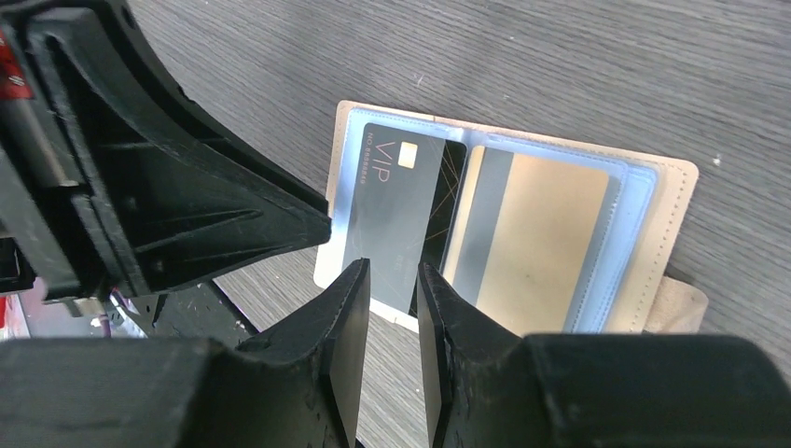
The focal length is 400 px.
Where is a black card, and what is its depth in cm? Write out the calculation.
Location: (410, 168)
Edges: (381, 301), (417, 133)
Size in the image = √((417 - 381)² + (301 - 133)²) = 172 px
True size ≈ 8.6 cm
Depth = focal length · true size / size in the image = 400 · 8.6 / 172 = 20.0 cm
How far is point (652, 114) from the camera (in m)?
0.141
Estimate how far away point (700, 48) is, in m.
0.132
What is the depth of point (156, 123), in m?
0.133
